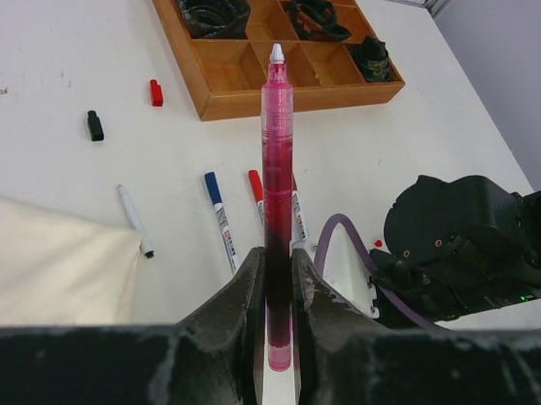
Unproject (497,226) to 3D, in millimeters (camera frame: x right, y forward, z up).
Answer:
(121, 196, -13)

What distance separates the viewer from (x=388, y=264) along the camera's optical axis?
0.313 meters

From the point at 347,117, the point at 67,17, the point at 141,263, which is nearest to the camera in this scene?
the point at 141,263

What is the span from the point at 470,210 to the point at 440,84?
64.4 centimetres

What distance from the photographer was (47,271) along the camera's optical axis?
32.8 centimetres

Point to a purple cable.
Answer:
(349, 229)

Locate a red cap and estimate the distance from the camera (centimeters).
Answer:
(156, 91), 45.8 centimeters

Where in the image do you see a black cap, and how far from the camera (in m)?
(94, 125), 0.407 m

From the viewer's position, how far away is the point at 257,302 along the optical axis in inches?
3.73

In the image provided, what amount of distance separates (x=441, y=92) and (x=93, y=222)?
669 mm

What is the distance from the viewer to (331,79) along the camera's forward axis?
0.601 metres

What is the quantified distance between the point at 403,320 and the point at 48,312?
0.292 m

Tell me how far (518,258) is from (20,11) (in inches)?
21.82

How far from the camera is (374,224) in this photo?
51.3 centimetres

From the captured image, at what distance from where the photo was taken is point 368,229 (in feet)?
1.659

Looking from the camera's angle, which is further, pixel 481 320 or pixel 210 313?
pixel 481 320

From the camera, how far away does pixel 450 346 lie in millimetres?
32

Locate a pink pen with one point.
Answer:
[279,169]

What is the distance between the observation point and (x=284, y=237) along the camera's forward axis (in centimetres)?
12.5

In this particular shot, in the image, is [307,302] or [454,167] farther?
[454,167]

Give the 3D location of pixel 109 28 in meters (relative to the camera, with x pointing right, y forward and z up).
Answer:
(-0.204, 0.486, 0.220)

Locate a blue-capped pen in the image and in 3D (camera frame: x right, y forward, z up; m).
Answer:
(220, 218), at (-0.054, 0.420, -0.017)
